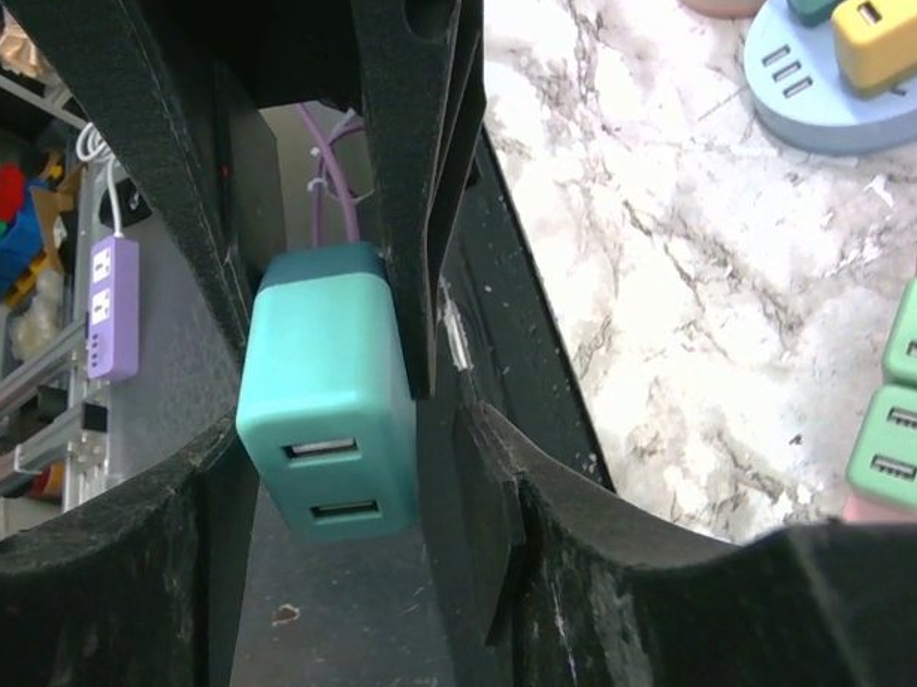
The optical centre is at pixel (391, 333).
With x right, y down, z forward as the camera axes, give the position of the yellow adapter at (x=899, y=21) relative to the gripper's fingertips in cm.
21.4, -14.5, 11.1
Estimate the teal plug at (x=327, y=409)'s position minus the fingertip point, component-wise along the camera axes x right, y down, z forward, in cm.
-0.3, -0.6, -4.8
